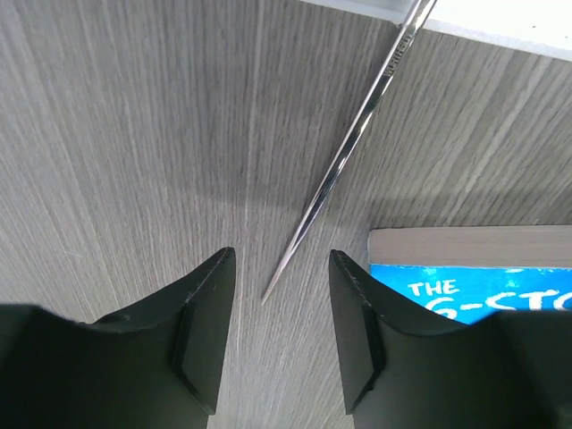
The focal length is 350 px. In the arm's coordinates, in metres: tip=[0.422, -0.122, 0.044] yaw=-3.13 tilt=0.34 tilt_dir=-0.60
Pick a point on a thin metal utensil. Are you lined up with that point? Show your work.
Thin metal utensil: pixel (416, 18)
Where the gripper would land: (296, 218)
Error right in the image ~ 0.036 m
Error up in the image ~ 0.088 m
Image right, in the arm's axes = (cos(yaw), sin(yaw)) = (cos(-3.13), sin(-3.13)) = (-1.000, -0.012)
Image up, in the arm's axes = (-sin(yaw), cos(yaw)) = (0.012, -1.000)
Move = error right * image right + error up * image up = 0.036 * (-1.000, -0.012) + 0.088 * (0.012, -1.000) = (-0.035, -0.088) m
Goal = tip + move = (0.422, -0.122) + (-0.035, -0.088) = (0.387, -0.210) m
Length of the move = sqrt((-0.035)**2 + (-0.088)**2) = 0.095 m
Lined up (within 0.02 m)? 0.095 >= 0.02, so no
